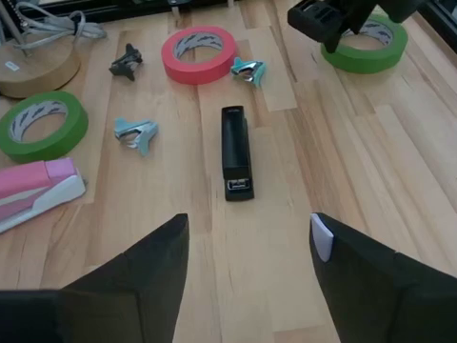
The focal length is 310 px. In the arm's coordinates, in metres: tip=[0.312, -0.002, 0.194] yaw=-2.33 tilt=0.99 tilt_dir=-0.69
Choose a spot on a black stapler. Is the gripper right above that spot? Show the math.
Black stapler: at (235, 137)
Going straight down, the gripper lands at: (260, 330)
Offset right in the picture ~ -0.014 m
Offset up in the picture ~ 0.191 m
Picture right, in the arm's axes = (cos(yaw), sin(yaw)) = (cos(-2.33), sin(-2.33)) = (-0.688, -0.725)
Picture up, in the arm's axes = (-sin(yaw), cos(yaw)) = (0.725, -0.688)
Move = offset right * picture right + offset up * picture up = -0.014 * (-0.688, -0.725) + 0.191 * (0.725, -0.688) = (0.148, -0.121) m
Target = tip + move = (0.312, -0.002) + (0.148, -0.121) = (0.460, -0.123) m
Distance to move = sqrt(0.148**2 + (-0.121)**2) = 0.191 m
Lined up (within 0.02 m)? 0.191 >= 0.02, so no
